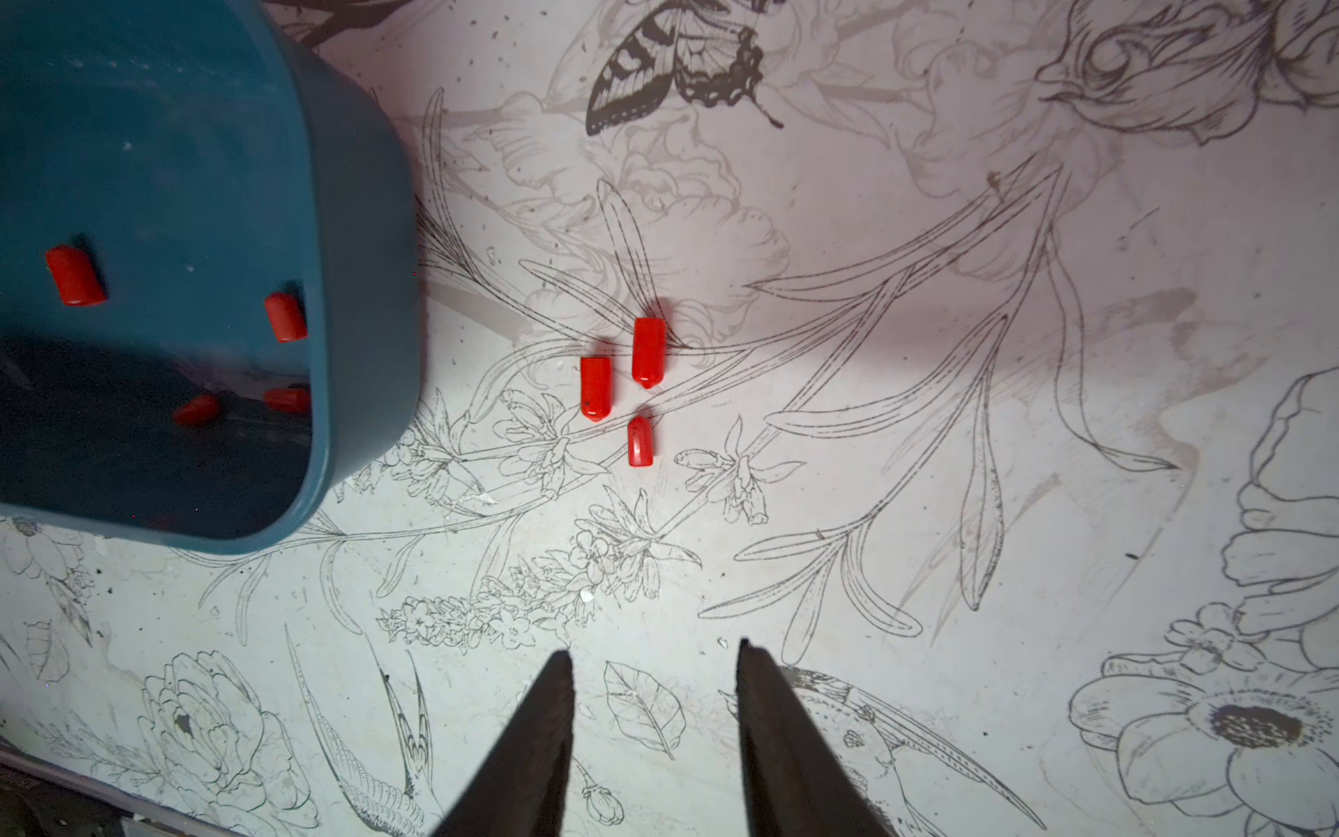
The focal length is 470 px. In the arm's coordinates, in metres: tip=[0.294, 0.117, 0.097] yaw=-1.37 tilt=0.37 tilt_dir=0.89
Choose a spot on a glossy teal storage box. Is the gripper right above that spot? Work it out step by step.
Glossy teal storage box: pixel (197, 155)
Going straight down, the gripper lands at: (717, 506)
Gap right in the image: about -0.227 m
Gap up in the image: about 0.131 m
Image right, in the arm's axes = (cos(yaw), sin(yaw)) = (cos(-1.37), sin(-1.37)) = (0.199, -0.980)
Image up, in the arm's axes = (-sin(yaw), cos(yaw)) = (0.980, 0.199)
Move = gap right * image right + gap up * image up = -0.227 * (0.199, -0.980) + 0.131 * (0.980, 0.199) = (0.083, 0.249) m
Target = tip + move = (0.294, 0.117) + (0.083, 0.249) = (0.377, 0.366) m
Length of the move = sqrt(0.083^2 + 0.249^2) = 0.262 m
Lined up (within 0.02 m)? 0.262 >= 0.02, so no
